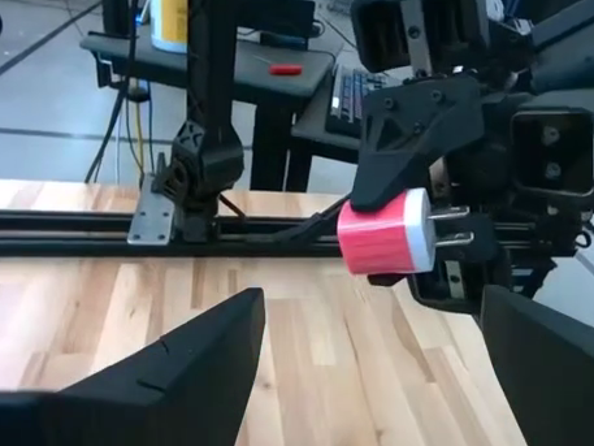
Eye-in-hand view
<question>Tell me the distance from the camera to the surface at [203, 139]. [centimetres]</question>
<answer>48.4</answer>
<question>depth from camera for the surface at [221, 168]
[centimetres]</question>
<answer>50.7</answer>
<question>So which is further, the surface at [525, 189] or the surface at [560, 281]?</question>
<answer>surface at [560, 281]</answer>
